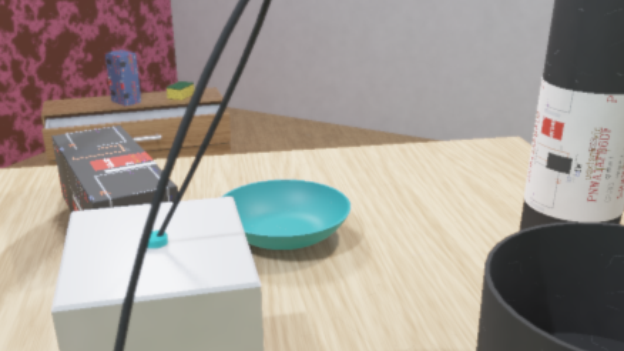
<question>Which one is deeper in the image, the bowl near (288, 211) or the point at (161, 233)?
A) the bowl near (288, 211) B) the point at (161, 233)</question>
<answer>A)</answer>
<question>Which sits in front relative to the camera, the point at (288, 204) or the point at (609, 49)?
A) the point at (609, 49) B) the point at (288, 204)</question>
<answer>A)</answer>
<question>How far off is the point at (201, 250) from whoever took this picture?
A) 25.8 cm B) 38.5 cm</question>
<answer>B)</answer>
<question>I'd like to know the distance between the point at (609, 49) and the bowl near (288, 211).
A) 61.8 cm B) 17.8 cm C) 33.2 cm</question>
<answer>C)</answer>
